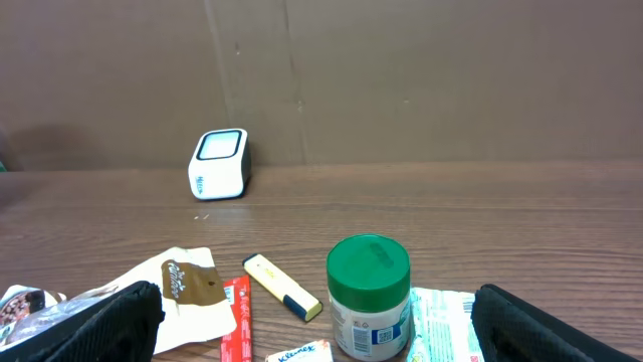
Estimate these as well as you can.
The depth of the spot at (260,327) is 309 mm.
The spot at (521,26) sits 487 mm from the camera.
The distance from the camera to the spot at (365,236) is 281 mm.
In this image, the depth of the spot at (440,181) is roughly 532 mm.
